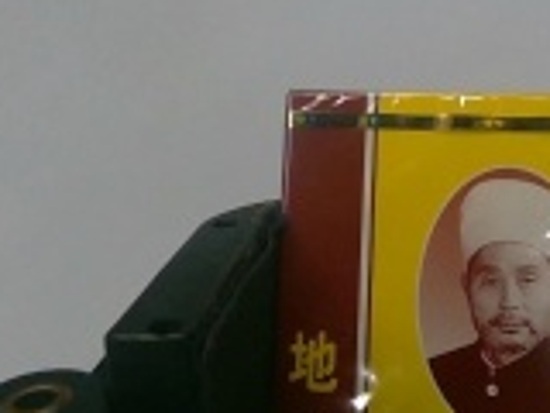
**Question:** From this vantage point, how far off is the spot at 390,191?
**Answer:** 9.2 centimetres

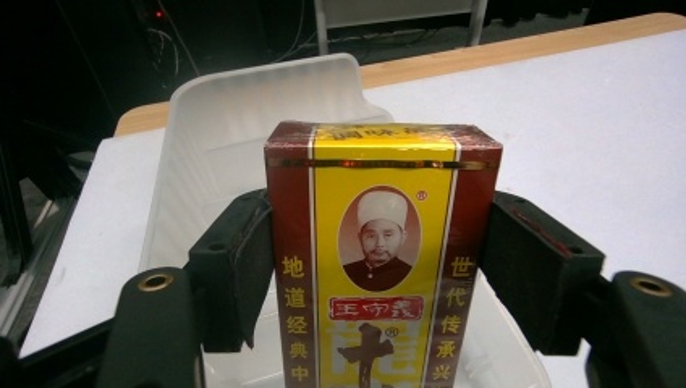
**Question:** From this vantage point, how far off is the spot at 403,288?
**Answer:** 9.5 centimetres

